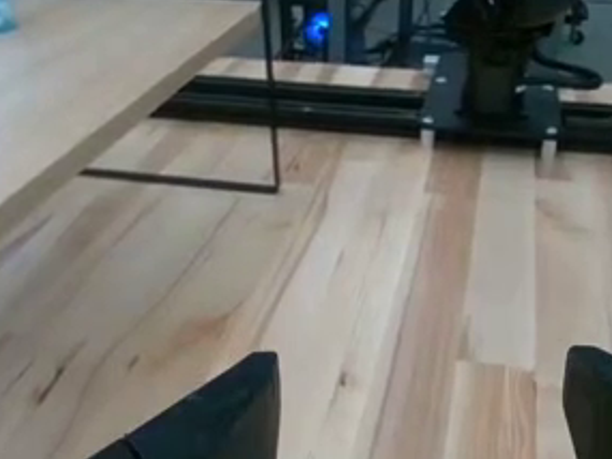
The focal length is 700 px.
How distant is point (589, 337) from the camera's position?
391mm

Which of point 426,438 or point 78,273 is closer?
point 426,438

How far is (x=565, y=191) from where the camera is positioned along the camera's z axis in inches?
21.42

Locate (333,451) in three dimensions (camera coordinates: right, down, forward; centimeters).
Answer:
(1.4, 10.7, 32.9)

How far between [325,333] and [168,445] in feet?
1.102

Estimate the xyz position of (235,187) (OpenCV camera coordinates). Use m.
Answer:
(-0.056, -0.033, 0.567)

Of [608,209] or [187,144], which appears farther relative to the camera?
[187,144]

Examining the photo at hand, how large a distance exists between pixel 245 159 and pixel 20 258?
0.205 m

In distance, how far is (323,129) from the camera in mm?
662

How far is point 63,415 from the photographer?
0.358 m

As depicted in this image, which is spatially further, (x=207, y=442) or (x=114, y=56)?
(x=114, y=56)

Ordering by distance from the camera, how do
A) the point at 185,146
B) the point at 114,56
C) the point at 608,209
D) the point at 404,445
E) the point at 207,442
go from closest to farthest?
the point at 207,442 < the point at 404,445 < the point at 114,56 < the point at 608,209 < the point at 185,146

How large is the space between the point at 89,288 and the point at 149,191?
0.132 m

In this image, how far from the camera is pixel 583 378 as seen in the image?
9.5 centimetres

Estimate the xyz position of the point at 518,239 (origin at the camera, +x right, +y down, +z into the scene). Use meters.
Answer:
(0.152, 0.007, 0.486)

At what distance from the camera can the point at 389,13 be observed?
9.372 feet

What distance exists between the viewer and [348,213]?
1.723 feet

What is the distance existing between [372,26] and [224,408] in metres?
2.873

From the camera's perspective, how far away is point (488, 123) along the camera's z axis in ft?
1.988

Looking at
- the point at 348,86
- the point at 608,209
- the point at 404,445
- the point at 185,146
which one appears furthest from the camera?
the point at 348,86

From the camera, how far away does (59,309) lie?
0.437 metres

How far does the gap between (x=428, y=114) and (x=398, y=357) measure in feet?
0.990

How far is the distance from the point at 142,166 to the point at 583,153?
385mm
